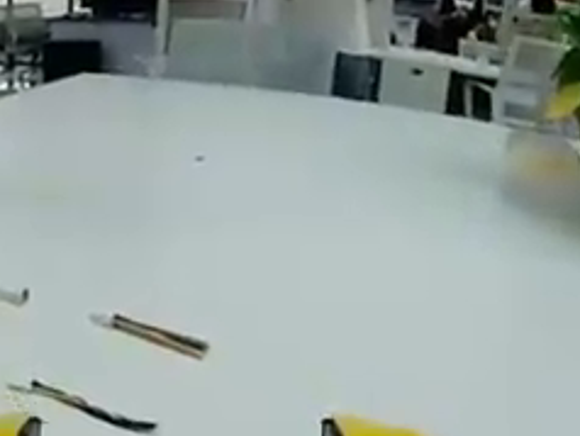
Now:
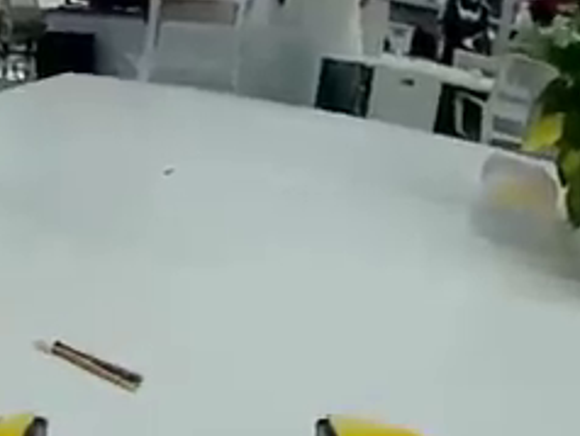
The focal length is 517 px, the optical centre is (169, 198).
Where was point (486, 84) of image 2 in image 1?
[493, 70]
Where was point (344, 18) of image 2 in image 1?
[350, 12]
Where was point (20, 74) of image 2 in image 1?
[26, 84]
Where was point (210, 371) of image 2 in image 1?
[269, 336]
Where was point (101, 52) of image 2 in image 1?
[107, 58]
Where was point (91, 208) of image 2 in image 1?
[126, 193]
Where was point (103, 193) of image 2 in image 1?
[136, 179]
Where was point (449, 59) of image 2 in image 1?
[454, 49]
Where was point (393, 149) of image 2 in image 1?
[413, 130]
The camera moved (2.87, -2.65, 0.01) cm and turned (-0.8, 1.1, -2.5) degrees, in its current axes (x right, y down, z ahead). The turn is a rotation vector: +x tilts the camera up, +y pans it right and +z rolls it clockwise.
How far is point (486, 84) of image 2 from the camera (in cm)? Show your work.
In image 1: (493, 70)
Lens distortion: too large to triangulate
Depth ≈ 254.2 cm
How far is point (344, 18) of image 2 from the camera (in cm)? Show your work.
In image 1: (350, 12)
Lens distortion: too large to triangulate
Depth ≈ 237.5 cm
